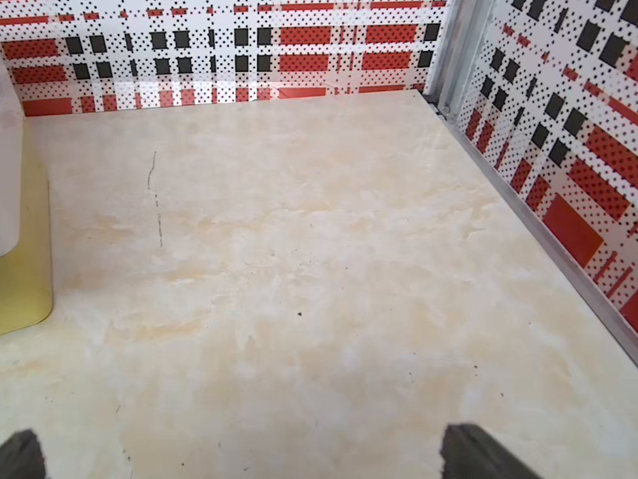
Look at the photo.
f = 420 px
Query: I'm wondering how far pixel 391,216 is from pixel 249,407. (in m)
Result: Roughly 0.228 m.
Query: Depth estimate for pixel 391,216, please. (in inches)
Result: Roughly 17.2 in.
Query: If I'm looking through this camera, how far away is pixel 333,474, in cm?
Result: Roughly 27.0 cm.
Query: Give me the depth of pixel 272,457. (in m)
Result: Roughly 0.270 m.
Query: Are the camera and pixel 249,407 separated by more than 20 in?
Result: No.
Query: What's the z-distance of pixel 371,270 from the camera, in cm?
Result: Roughly 38.6 cm.
